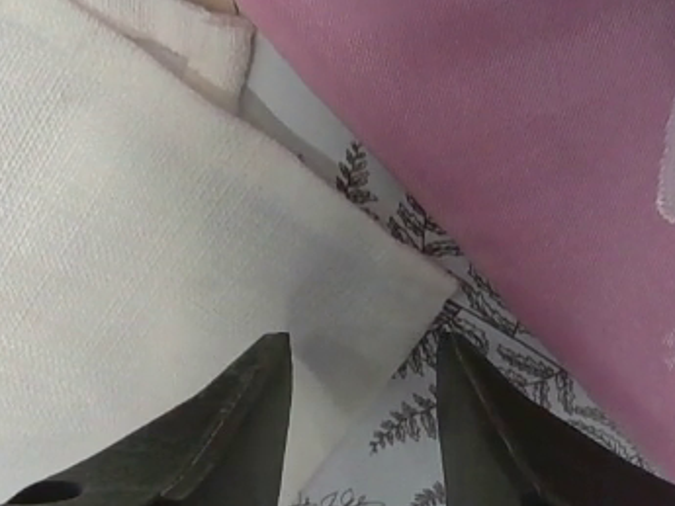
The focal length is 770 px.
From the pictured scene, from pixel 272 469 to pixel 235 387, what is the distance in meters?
0.023

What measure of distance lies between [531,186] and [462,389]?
0.035 metres

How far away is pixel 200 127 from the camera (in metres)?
0.142

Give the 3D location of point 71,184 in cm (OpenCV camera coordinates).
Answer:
(-5.1, -1.3, 14.9)

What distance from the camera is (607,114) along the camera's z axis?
0.115m

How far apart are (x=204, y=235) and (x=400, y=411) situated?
0.054 meters

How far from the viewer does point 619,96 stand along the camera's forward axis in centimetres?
11.4

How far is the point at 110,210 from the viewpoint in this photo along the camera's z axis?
15.3 centimetres

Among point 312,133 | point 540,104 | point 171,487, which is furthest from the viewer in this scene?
point 312,133

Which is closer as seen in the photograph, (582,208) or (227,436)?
(227,436)

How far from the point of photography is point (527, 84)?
0.383ft

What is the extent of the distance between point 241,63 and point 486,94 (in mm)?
45

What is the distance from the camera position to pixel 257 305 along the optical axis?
6.24 inches

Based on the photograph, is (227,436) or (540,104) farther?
(540,104)

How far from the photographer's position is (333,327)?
15.6 centimetres

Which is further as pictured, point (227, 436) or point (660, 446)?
point (660, 446)

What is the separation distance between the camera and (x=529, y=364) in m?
0.148

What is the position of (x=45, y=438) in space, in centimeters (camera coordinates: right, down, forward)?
(-6.5, 4.2, 17.5)

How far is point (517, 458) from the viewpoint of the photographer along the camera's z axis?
8.4 centimetres

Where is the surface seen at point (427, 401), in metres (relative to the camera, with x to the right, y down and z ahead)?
(0.019, 0.031, 0.157)

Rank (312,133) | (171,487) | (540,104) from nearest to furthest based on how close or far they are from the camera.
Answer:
(171,487) < (540,104) < (312,133)

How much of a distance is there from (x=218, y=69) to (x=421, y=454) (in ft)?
0.292
